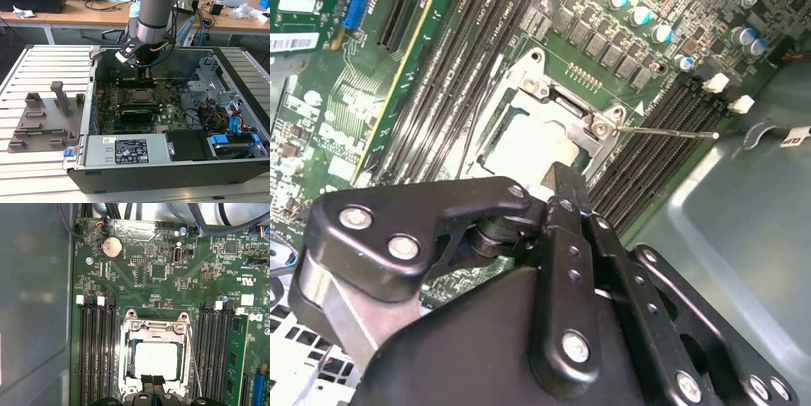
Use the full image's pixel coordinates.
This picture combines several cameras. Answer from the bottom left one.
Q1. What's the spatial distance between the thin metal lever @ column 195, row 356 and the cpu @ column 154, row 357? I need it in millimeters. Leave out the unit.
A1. 46

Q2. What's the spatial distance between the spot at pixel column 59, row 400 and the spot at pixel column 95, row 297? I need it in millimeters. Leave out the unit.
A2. 114

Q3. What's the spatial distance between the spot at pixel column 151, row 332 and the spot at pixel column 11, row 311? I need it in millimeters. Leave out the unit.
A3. 126

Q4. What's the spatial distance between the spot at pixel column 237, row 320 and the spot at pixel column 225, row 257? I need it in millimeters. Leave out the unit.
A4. 67

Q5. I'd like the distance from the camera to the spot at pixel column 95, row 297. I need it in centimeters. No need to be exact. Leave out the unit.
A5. 21

